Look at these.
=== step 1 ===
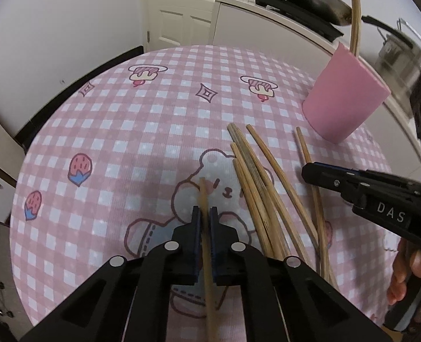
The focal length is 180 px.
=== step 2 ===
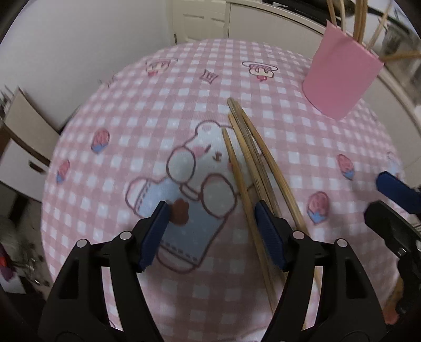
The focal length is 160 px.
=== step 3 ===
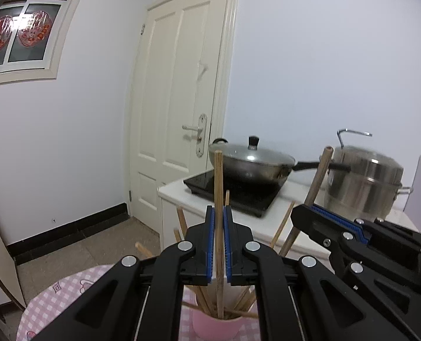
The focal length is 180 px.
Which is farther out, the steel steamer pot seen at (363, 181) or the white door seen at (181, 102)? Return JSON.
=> {"result": "white door"}
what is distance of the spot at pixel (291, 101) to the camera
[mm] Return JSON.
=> {"result_mm": 729}
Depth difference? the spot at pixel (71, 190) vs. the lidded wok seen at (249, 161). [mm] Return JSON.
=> {"result_mm": 644}
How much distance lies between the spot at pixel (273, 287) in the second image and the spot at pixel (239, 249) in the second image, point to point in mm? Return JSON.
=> {"result_mm": 45}
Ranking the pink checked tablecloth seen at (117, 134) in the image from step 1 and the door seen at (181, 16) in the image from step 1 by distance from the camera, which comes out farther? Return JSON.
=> {"result": "door"}
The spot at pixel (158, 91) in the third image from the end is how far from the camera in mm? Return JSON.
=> {"result_mm": 177}
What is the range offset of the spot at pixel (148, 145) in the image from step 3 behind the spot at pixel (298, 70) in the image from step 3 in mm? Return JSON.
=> {"result_mm": 633}
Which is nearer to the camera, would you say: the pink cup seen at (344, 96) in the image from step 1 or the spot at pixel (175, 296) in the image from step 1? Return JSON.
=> {"result": "spot at pixel (175, 296) in the image from step 1"}
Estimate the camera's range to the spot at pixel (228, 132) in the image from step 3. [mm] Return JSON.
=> {"result_mm": 942}
